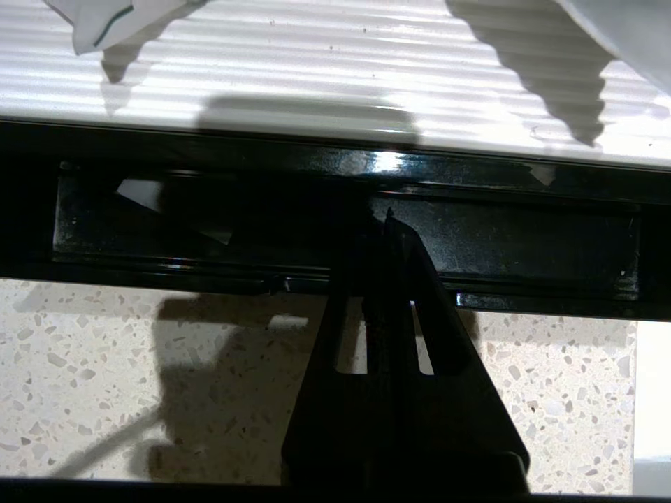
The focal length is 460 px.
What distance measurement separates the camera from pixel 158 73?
98 millimetres

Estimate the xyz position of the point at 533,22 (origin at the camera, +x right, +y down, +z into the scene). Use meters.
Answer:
(0.044, -0.050, 0.099)

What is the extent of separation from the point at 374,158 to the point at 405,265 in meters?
0.032

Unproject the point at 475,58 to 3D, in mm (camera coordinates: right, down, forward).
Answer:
(31, -42, 99)

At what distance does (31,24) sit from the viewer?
9.9 cm

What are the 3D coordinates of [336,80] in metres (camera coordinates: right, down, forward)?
(0.000, -0.037, 0.099)

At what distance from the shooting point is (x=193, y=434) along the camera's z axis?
0.162 metres

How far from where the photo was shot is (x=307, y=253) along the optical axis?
0.148 metres

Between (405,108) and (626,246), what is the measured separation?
103mm

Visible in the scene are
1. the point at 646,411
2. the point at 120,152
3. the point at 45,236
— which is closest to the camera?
the point at 120,152

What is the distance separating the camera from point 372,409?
0.247 ft

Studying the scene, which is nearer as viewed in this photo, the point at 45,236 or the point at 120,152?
the point at 120,152

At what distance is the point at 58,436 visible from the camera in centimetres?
16.1

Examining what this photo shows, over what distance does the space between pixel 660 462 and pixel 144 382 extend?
0.318 metres

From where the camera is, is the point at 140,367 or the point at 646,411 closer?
the point at 140,367

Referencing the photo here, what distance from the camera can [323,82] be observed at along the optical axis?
3.88 inches

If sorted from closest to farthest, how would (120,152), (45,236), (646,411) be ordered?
(120,152) → (45,236) → (646,411)

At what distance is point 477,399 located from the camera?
0.246ft

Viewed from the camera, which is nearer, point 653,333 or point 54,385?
point 54,385

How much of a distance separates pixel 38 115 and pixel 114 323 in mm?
86

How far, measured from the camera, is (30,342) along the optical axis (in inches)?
6.39

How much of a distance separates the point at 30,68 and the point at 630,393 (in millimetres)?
210

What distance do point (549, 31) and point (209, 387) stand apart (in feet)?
0.488
